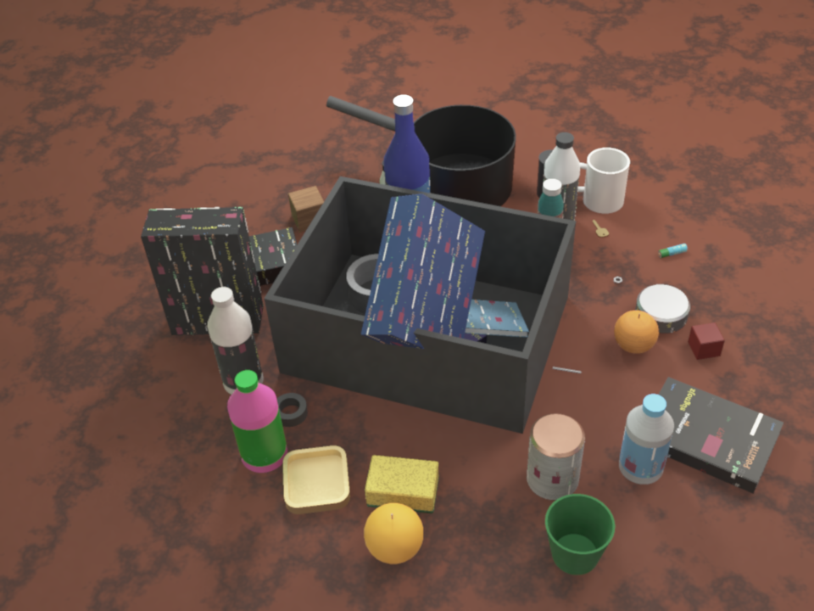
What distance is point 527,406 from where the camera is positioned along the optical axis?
1.471 meters

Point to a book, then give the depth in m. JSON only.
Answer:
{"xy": [718, 434], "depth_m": 1.436}

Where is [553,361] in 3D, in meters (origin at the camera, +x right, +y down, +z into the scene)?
(0.233, 0.090, 1.581)

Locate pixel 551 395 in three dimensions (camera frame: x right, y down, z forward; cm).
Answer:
(22.3, 13.8, 153.4)

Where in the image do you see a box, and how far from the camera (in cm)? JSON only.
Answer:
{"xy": [422, 272], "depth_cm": 142.2}

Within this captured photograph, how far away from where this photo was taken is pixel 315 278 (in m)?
1.621

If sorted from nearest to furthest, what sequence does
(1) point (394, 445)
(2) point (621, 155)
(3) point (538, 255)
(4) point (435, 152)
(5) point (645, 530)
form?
1. (5) point (645, 530)
2. (1) point (394, 445)
3. (3) point (538, 255)
4. (2) point (621, 155)
5. (4) point (435, 152)

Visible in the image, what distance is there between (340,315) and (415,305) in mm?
112

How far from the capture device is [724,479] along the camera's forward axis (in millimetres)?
1408

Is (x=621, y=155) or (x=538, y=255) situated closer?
(x=538, y=255)

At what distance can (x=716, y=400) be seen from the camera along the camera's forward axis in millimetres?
1479

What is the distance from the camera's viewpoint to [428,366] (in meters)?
1.447

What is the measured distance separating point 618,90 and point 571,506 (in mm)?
1080

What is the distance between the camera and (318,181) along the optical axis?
75.82 inches

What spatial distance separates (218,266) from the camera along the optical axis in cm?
154.0

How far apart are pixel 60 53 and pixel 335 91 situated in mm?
674

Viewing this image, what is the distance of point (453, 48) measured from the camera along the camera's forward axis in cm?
223.7

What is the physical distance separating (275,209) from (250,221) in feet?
0.180

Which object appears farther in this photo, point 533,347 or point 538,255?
point 538,255
